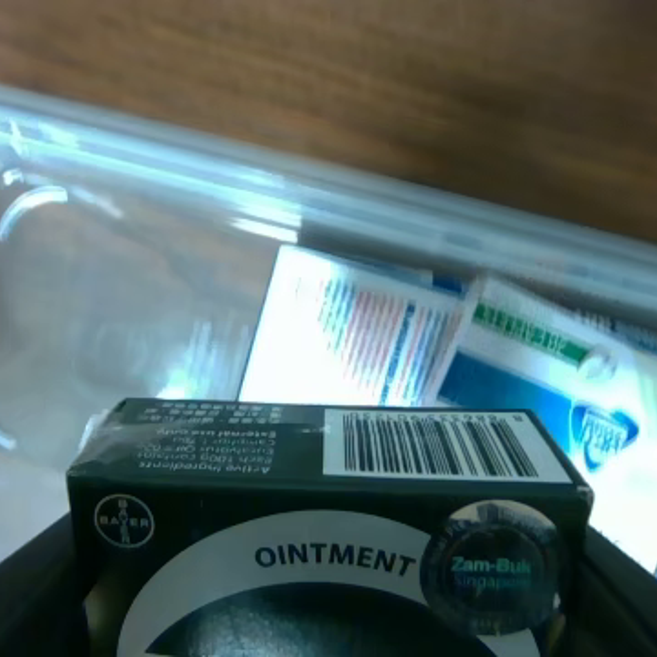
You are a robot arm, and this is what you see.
Is the container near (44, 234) less than 12 centimetres from the gripper's fingertips? True or false? Answer: False.
What's the spacing between the jaw tips and the white printed label near (458, 446)? Answer: 3.0 centimetres.
